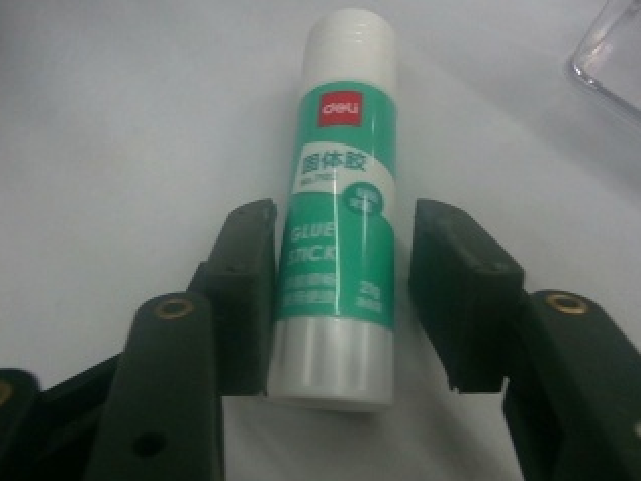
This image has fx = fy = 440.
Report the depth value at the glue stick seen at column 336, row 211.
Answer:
3.5 inches.
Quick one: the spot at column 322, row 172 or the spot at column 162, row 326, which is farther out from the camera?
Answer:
The spot at column 322, row 172.
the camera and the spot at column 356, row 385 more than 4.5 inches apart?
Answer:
Nope.
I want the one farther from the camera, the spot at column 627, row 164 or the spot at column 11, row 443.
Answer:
The spot at column 627, row 164.
